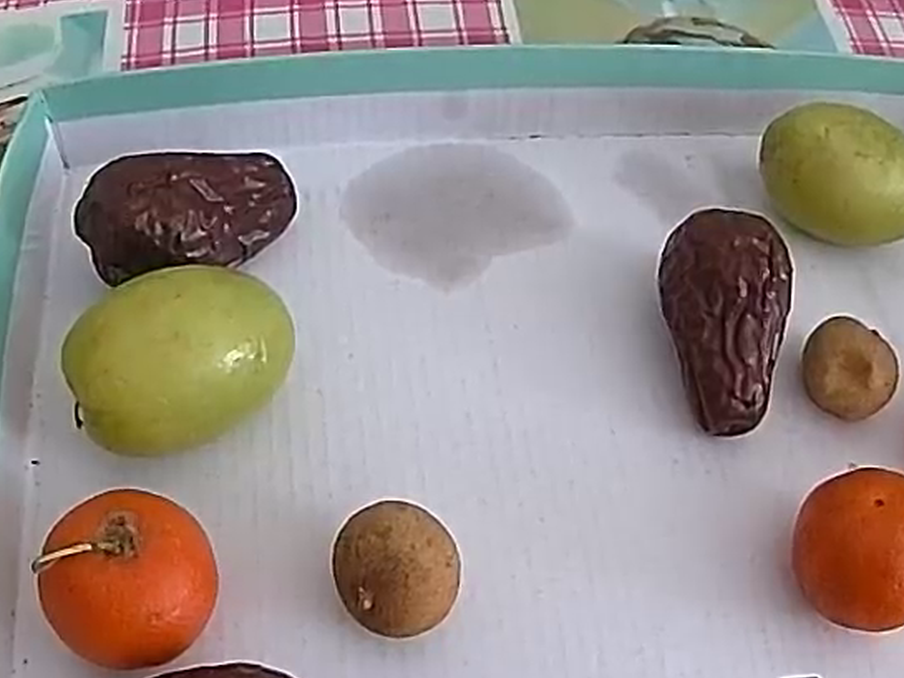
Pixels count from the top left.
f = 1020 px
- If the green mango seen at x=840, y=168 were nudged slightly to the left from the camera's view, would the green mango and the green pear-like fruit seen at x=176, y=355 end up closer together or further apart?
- Closer together
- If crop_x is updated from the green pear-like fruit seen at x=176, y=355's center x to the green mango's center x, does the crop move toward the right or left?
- Right
